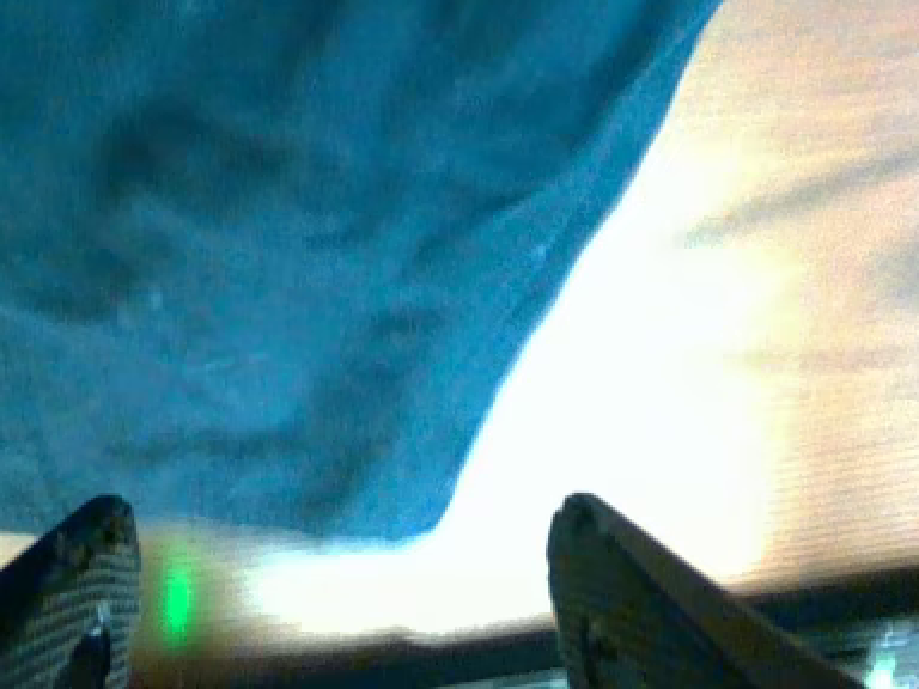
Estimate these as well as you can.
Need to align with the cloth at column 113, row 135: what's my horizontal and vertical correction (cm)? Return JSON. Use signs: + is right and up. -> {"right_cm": -4, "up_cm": 3}
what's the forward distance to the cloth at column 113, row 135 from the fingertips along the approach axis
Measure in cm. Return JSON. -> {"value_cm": 8}
